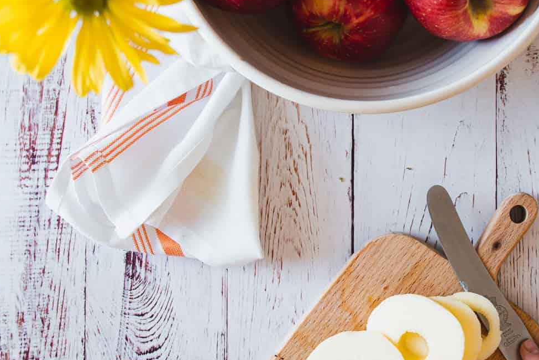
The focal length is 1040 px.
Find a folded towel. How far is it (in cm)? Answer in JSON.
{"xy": [169, 161], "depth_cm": 67.1}
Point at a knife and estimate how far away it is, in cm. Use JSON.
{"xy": [475, 273], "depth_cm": 69.0}
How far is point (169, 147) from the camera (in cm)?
68.1
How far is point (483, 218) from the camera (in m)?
0.702
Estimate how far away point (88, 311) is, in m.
0.711
